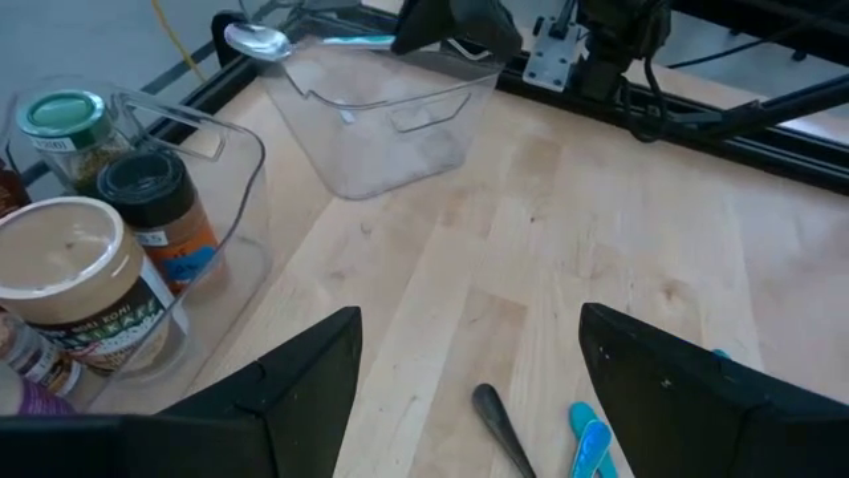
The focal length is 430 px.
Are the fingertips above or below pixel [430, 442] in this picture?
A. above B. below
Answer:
A.
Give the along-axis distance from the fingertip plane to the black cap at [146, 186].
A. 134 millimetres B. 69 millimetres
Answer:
A.
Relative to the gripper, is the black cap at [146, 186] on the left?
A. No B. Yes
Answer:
B.
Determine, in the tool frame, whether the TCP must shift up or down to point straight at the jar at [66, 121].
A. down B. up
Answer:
B.
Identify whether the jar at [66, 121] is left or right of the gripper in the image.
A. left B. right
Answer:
A.
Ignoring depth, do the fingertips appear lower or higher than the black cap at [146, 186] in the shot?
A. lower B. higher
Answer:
A.
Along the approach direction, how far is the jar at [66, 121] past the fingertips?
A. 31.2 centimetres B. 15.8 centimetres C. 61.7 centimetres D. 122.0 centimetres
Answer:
B.
